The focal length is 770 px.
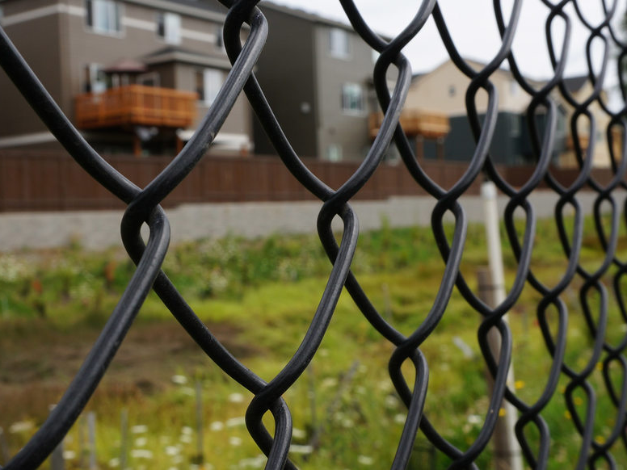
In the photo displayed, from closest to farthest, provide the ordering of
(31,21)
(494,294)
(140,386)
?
(494,294) → (140,386) → (31,21)

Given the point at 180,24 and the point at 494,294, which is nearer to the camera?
the point at 494,294

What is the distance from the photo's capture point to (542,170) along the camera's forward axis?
538 millimetres

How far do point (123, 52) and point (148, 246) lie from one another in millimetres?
13903

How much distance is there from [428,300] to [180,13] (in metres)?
8.66

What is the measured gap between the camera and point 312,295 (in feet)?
26.1

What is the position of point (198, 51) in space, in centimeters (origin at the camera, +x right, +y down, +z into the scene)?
(-215, -343, 1420)

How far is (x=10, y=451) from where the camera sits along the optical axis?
3.72m

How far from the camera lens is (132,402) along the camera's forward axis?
4.50m

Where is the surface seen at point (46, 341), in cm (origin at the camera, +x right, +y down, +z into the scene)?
(-231, 92, 652)

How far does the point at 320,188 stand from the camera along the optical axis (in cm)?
33

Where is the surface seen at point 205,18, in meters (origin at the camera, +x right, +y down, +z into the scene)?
(-2.01, -4.04, 14.18)

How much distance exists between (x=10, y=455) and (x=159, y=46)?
38.3 ft

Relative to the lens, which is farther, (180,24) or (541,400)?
(180,24)

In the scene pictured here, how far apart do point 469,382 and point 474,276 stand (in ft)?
10.7

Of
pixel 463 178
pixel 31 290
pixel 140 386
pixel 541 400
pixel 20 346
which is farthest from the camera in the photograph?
pixel 31 290

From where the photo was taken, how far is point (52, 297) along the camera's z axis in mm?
7509

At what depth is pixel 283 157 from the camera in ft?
1.05

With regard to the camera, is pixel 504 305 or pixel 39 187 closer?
pixel 504 305

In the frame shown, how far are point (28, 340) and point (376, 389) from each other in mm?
3645

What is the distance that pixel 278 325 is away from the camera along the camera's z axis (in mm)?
6868

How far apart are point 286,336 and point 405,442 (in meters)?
6.10

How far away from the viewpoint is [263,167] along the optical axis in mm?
10884
